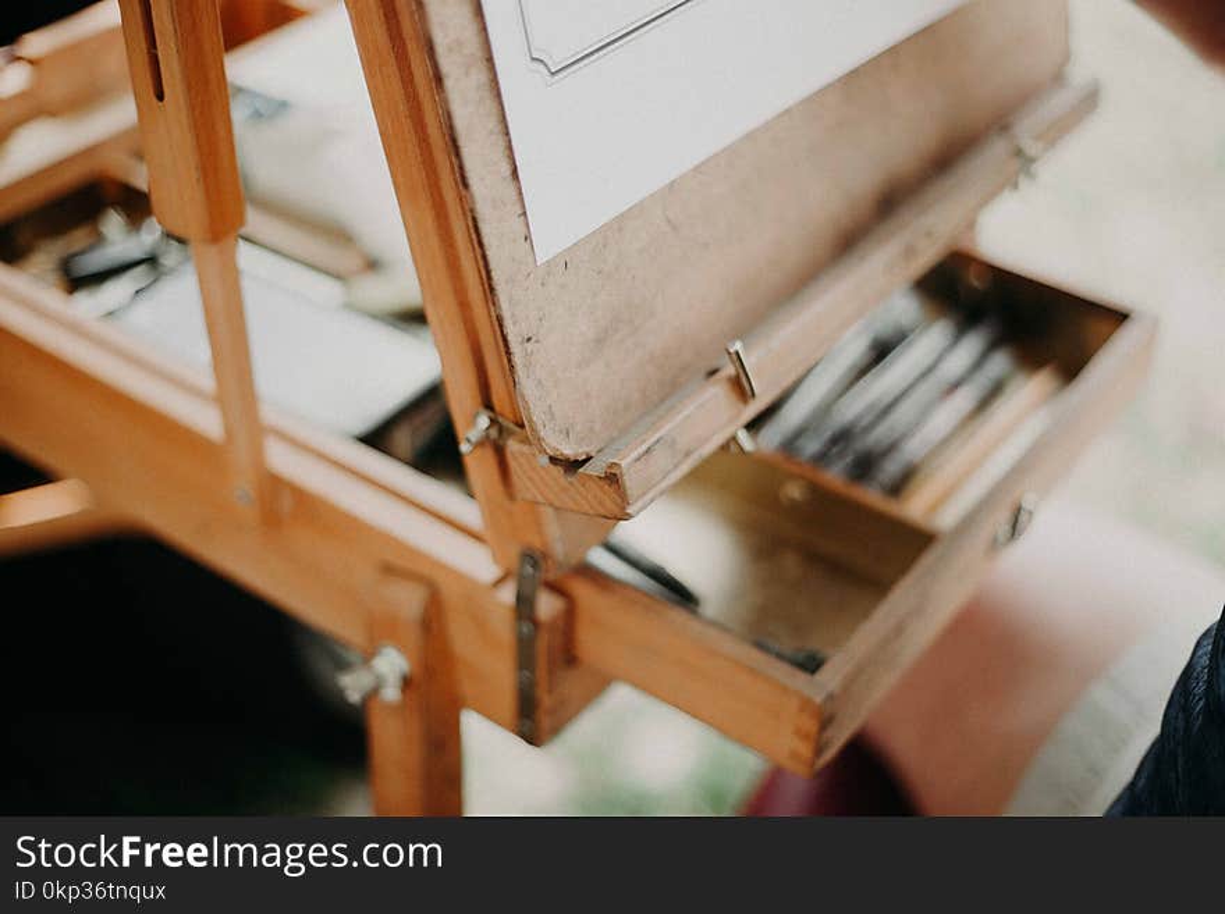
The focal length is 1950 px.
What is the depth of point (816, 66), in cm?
79.0
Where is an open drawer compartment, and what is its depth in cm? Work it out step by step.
Location: (842, 557)
Edge pixels: (646, 690), (1151, 340)
Size in the image = sqrt((1151 - 646)^2 + (690 - 340)^2) = 614 px
Actual size ≈ 28.4 cm
Depth = focal length * actual size / size in the image = 1950 * 28.4 / 614 = 90.2 cm
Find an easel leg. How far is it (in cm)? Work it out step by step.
Location: (419, 710)
Edge pixels: (411, 582), (419, 813)
Size in the image = sqrt((419 - 411)^2 + (813 - 582)^2) = 231 px
Actual size ≈ 10.6 cm
Depth = focal length * actual size / size in the image = 1950 * 10.6 / 231 = 89.5 cm
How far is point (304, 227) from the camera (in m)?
1.044
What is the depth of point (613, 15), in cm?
69.5
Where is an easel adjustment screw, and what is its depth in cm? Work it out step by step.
Location: (376, 678)
Edge pixels: (341, 690), (409, 665)
Size in the image = sqrt((409 - 341)^2 + (690 - 665)^2) = 72 px
Actual size ≈ 3.2 cm
Depth = focal length * actual size / size in the image = 1950 * 3.2 / 72 = 86.7 cm
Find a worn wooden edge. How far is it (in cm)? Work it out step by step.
Location: (799, 324)
Edge pixels: (570, 508), (1096, 91)
Size in the image = sqrt((1096 - 570)^2 + (508 - 91)^2) = 671 px
Actual size ≈ 27.5 cm
Depth = focal length * actual size / size in the image = 1950 * 27.5 / 671 = 79.9 cm
